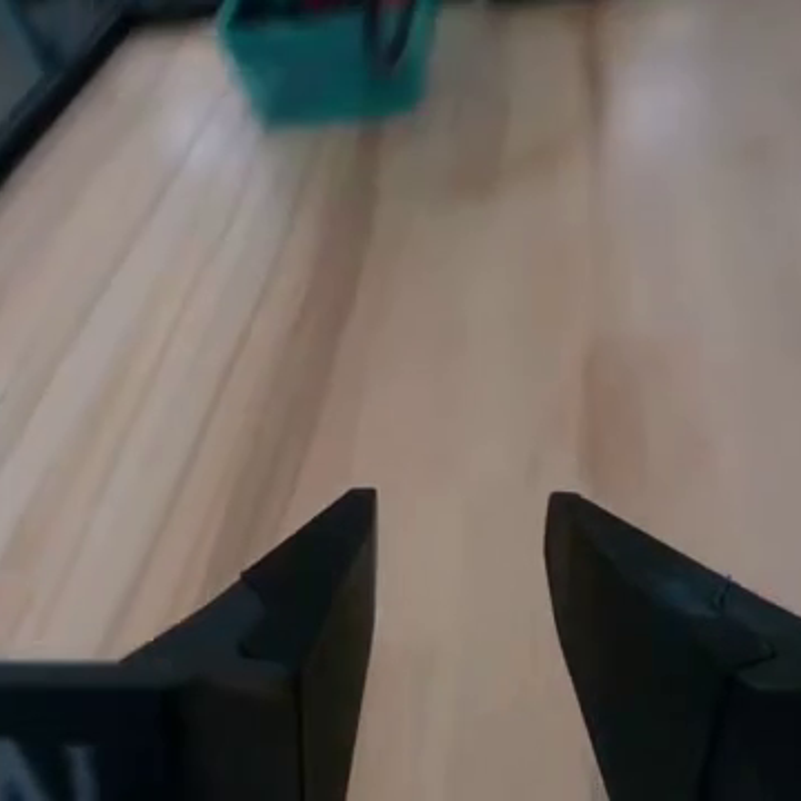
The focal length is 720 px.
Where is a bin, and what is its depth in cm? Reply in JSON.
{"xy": [325, 56], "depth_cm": 43.7}
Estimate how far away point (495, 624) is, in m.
0.240
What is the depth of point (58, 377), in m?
0.354
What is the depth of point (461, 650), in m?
0.236
